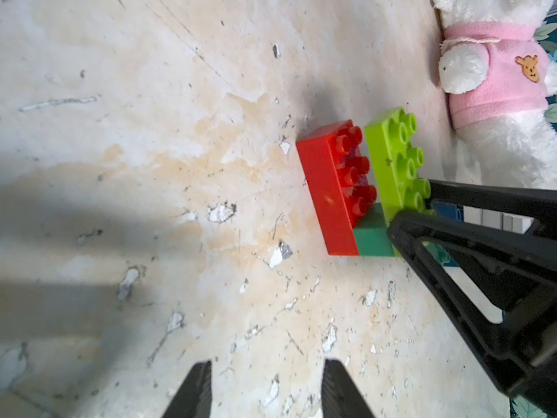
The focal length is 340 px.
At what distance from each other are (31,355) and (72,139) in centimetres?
5.5

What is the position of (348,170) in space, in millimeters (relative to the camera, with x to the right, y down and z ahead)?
(35, -19, 174)

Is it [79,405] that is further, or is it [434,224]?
[434,224]

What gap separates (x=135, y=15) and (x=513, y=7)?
42.7 cm

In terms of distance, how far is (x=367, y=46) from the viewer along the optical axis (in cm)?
25.8

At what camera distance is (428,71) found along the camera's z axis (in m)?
0.384

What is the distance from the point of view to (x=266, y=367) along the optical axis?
0.154 m

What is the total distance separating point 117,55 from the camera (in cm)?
10.7

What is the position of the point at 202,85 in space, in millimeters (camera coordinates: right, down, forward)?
(-31, -47, 134)

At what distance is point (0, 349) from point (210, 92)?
3.99 inches

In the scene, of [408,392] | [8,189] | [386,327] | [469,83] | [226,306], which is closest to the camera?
[8,189]

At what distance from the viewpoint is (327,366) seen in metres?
0.093

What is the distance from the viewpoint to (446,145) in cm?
41.9

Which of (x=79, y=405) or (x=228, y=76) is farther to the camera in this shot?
(x=228, y=76)

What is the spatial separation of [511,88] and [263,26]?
34.9 cm

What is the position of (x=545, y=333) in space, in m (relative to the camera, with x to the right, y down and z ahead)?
(0.097, 0.042, 0.129)

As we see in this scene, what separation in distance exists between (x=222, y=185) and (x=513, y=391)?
0.442ft

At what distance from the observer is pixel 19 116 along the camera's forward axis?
87mm

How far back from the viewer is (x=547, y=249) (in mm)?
128

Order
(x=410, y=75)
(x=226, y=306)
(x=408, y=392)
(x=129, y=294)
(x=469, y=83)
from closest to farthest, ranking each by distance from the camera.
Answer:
(x=129, y=294), (x=226, y=306), (x=408, y=392), (x=410, y=75), (x=469, y=83)

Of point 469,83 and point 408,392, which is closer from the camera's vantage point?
point 408,392

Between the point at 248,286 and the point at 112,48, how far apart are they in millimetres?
98

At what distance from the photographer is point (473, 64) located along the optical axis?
1.161 ft
